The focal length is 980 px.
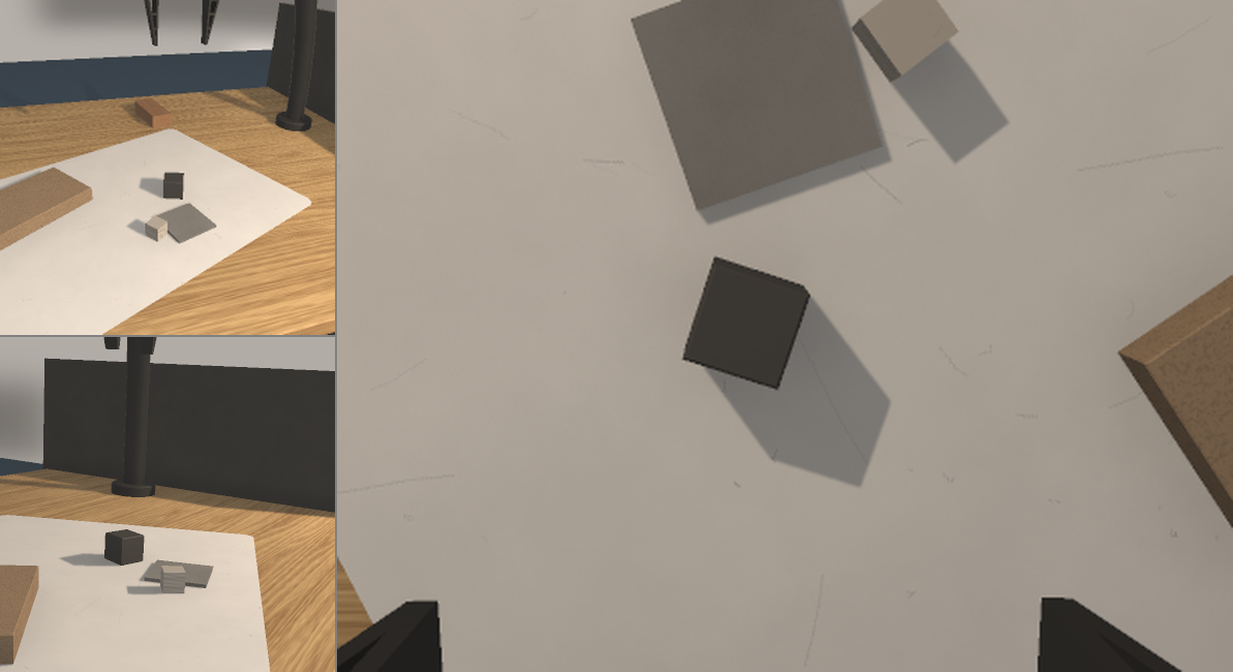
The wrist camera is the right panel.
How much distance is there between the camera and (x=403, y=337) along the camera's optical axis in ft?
1.196

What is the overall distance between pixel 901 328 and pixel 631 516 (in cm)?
12.7

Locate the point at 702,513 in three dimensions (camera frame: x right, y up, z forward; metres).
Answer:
(-0.032, -0.070, 0.383)

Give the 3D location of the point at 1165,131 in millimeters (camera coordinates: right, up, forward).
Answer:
(140, 75, 370)

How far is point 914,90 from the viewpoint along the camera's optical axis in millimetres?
362

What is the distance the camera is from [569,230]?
362 millimetres

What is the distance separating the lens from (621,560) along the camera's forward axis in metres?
0.384

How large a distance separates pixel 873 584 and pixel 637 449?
0.354ft

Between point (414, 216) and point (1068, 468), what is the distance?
0.877 feet

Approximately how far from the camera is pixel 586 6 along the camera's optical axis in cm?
35.0

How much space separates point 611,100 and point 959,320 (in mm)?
154

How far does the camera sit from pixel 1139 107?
0.368 metres

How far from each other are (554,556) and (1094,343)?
8.85 inches

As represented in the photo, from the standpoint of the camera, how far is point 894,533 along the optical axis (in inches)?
15.31

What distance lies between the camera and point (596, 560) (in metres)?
0.383

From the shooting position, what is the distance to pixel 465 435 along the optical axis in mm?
372

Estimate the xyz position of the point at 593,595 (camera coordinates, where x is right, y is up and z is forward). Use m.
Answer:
(-0.076, -0.104, 0.385)
